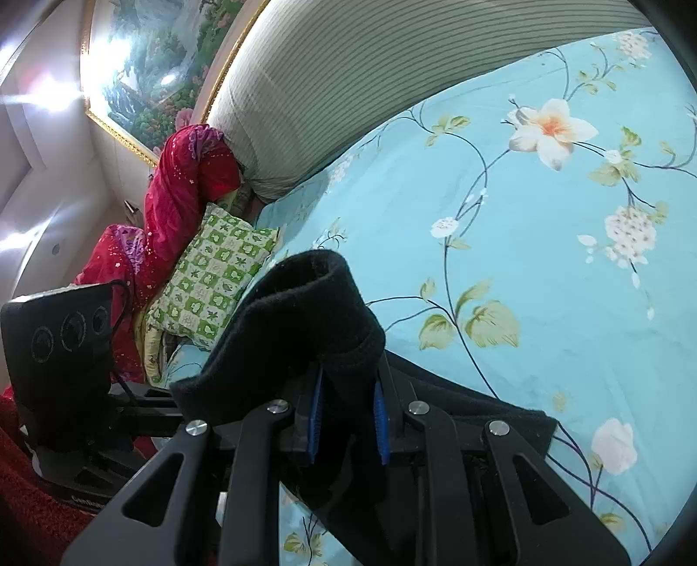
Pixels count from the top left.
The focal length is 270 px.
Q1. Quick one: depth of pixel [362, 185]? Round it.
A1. 37 cm.

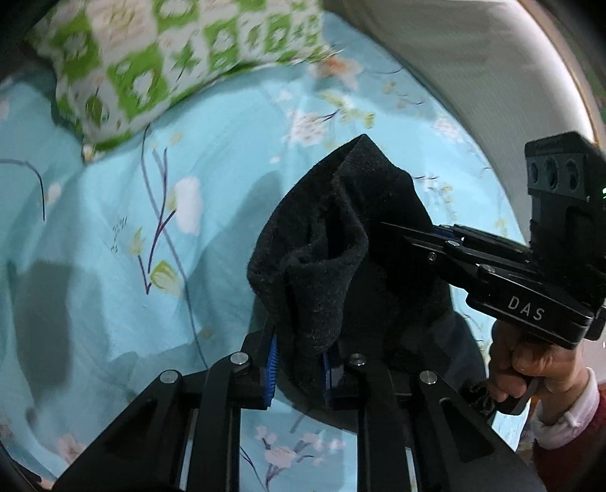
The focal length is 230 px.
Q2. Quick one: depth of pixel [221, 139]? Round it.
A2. 17 cm.

